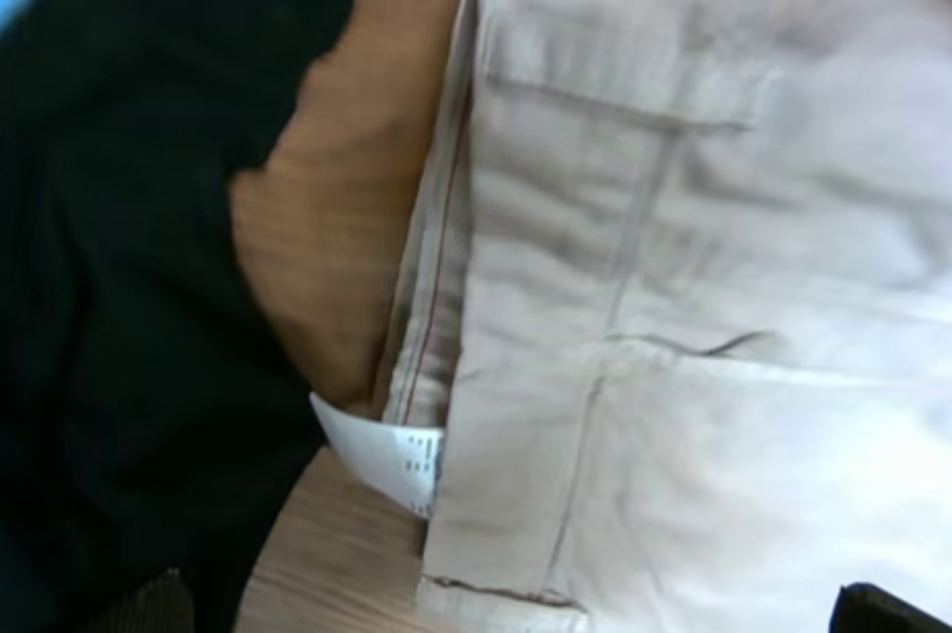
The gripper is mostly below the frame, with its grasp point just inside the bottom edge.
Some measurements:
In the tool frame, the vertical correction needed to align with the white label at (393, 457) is 0.063 m down.
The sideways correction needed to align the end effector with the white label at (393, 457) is 0.044 m left.
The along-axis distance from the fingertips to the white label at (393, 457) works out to 0.135 m.
